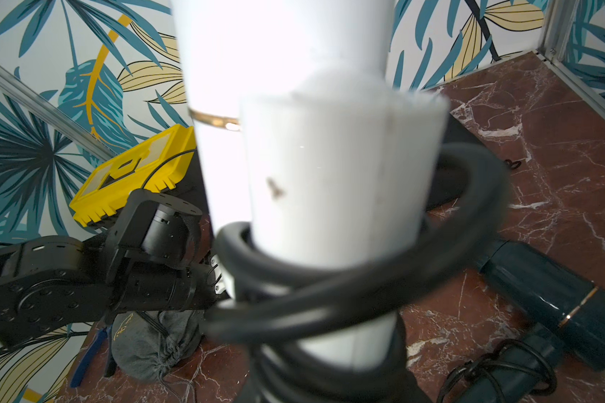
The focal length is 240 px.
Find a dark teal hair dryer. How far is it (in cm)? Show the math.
Position in the image: (566, 302)
Opposite edges: (544, 325), (578, 275)
Size in the image = sqrt((578 - 544)^2 + (325 - 275)^2) = 60 px
Actual size ≈ 5.7 cm
Depth = focal length * actual size / size in the image = 240 * 5.7 / 60 = 22.8 cm
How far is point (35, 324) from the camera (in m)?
0.204
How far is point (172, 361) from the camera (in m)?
0.390
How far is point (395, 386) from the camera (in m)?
0.064
